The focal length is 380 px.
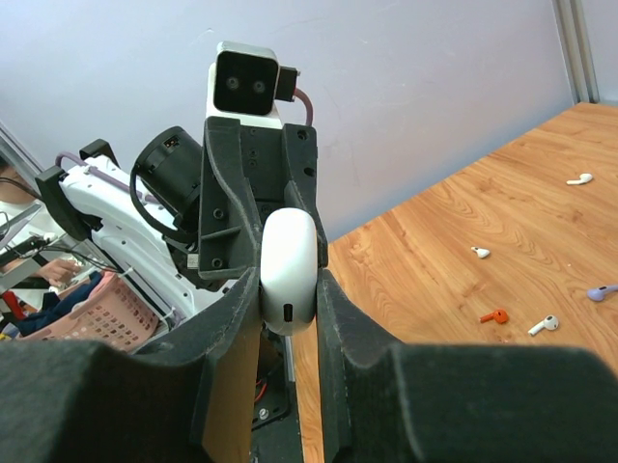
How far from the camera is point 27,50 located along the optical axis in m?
0.639

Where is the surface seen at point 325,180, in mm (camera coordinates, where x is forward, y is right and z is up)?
(802, 42, 103)

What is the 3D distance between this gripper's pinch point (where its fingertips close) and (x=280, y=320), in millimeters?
24

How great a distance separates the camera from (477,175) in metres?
0.739

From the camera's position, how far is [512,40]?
721 mm

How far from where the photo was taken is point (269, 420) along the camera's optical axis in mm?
505

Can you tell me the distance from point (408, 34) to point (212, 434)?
77.8 cm

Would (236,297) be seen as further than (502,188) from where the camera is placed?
No

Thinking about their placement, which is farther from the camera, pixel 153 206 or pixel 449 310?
pixel 449 310

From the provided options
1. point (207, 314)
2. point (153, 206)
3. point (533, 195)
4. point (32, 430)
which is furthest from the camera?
point (533, 195)

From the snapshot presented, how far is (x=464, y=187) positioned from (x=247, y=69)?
0.592m

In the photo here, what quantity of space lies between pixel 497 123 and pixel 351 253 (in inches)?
16.37

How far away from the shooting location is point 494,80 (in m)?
0.749

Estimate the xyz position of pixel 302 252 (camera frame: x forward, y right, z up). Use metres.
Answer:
(0.126, -0.001, -0.008)

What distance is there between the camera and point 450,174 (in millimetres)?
821

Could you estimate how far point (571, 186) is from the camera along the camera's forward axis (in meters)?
0.576

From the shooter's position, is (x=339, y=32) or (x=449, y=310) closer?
(x=449, y=310)

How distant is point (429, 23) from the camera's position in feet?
2.279

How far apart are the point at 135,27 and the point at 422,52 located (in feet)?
1.716

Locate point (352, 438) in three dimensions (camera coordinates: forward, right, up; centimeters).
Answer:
(6.1, 0.8, -3.4)

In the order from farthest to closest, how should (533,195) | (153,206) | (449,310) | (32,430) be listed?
1. (533,195)
2. (449,310)
3. (153,206)
4. (32,430)

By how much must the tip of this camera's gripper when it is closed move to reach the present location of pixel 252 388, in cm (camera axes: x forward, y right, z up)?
(-3.3, -1.0, -3.0)

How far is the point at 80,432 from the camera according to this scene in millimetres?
33

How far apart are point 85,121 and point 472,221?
2.371 feet

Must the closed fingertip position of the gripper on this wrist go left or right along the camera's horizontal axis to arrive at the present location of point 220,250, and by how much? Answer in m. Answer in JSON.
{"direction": "left", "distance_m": 0.043}

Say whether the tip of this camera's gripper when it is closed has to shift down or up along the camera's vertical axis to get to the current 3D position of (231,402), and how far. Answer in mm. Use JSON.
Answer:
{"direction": "down", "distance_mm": 19}

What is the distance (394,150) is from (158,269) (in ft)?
1.723
